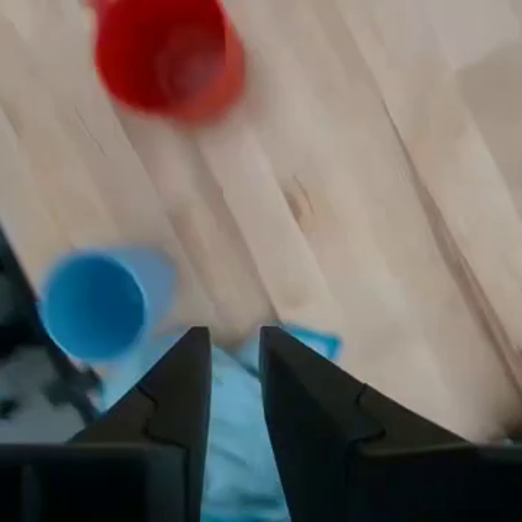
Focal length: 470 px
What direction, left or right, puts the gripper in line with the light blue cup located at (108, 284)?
Should be left.
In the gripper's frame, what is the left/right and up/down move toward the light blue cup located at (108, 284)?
Move 80 millimeters to the left and 90 millimeters down.
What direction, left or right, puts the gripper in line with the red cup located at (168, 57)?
Should be left.
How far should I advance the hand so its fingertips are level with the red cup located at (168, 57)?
About 299 millimeters.
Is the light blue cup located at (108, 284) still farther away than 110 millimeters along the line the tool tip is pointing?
yes
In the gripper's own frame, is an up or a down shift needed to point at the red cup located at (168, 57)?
For pointing at the red cup located at (168, 57), the required vertical shift in the gripper's frame is up.
